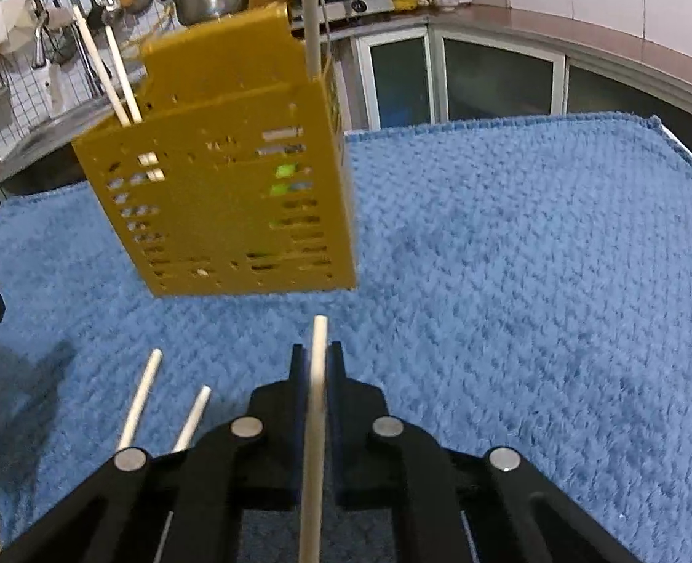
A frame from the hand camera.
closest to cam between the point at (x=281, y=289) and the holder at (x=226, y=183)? holder at (x=226, y=183)
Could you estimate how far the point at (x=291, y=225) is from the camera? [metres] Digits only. 0.207
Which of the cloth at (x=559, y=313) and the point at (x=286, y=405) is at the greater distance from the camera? cloth at (x=559, y=313)
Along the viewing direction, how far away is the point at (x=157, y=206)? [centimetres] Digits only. 19.9
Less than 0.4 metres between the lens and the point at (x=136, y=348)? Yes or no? yes
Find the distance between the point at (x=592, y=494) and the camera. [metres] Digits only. 0.127
